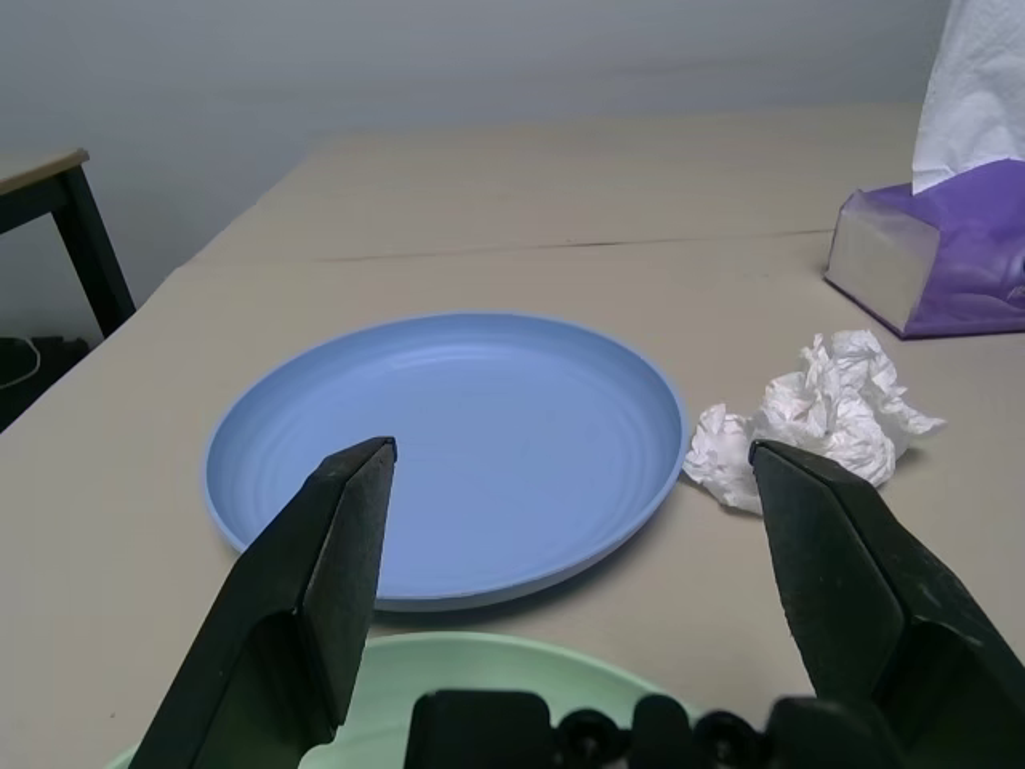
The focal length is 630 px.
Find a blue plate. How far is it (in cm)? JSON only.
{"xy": [450, 457], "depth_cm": 26.7}
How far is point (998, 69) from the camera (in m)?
0.330
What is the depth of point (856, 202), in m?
0.392
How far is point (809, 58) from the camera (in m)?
1.267
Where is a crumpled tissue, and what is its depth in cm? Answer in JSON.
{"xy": [807, 425], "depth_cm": 22.8}
